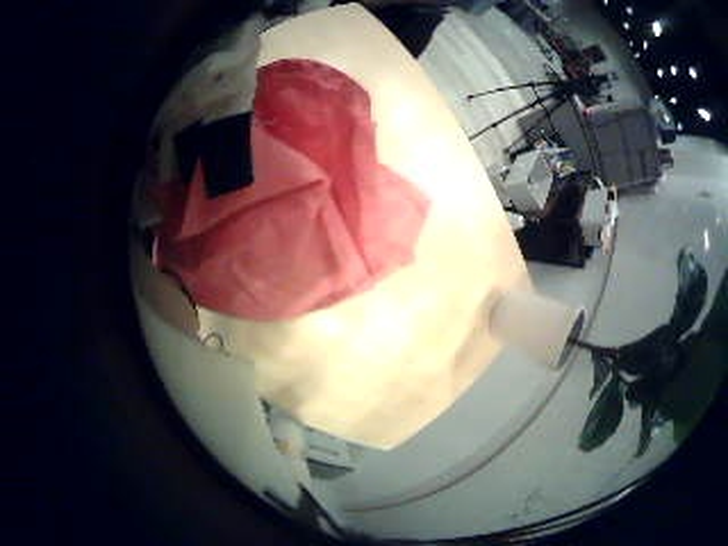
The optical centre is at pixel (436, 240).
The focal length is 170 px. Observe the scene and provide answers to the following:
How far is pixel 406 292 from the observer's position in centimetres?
31.8

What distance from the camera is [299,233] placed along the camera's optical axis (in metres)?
0.171

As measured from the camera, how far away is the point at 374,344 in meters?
0.290

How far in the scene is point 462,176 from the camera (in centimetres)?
36.8

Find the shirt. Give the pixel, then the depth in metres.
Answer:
(285, 205), 0.152 metres

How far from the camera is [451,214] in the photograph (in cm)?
35.9

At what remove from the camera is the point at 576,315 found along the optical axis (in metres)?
0.283

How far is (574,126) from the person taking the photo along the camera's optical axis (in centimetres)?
113.8

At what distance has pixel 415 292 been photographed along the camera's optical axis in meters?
0.327

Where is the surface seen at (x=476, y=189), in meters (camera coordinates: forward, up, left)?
(0.390, 0.120, -0.094)

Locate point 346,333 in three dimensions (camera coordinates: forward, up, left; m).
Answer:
(0.265, -0.169, 0.164)

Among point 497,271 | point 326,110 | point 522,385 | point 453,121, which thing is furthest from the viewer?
point 522,385

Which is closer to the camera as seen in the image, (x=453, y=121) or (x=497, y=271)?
(x=453, y=121)

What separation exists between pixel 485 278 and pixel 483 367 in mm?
306

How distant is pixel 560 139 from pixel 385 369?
7.055 ft

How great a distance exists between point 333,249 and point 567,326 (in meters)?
0.456

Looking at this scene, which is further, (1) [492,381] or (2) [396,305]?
(1) [492,381]

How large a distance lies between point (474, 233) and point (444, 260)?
0.099 metres
